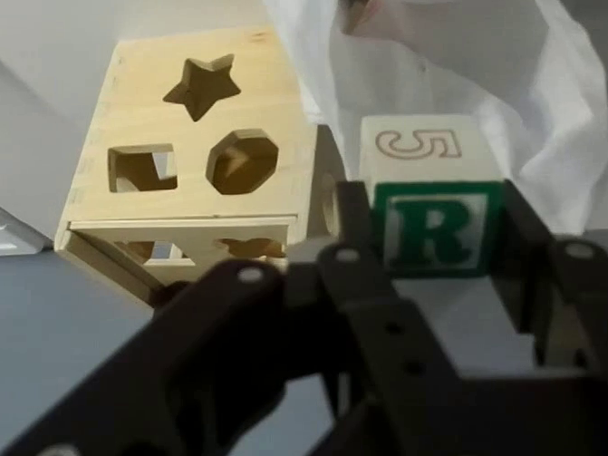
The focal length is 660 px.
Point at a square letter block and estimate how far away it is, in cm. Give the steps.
Position in the image: (429, 170)
Opposite edges: (431, 115), (431, 276)
Size in pixels = 276 - 115 = 161 px
Physical size ~ 4.0 cm
Depth = focal length * physical size / size in pixels = 660 * 4.0 / 161 = 16.4 cm
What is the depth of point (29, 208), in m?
0.657
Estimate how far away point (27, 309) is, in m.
0.709
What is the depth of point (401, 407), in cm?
8.0
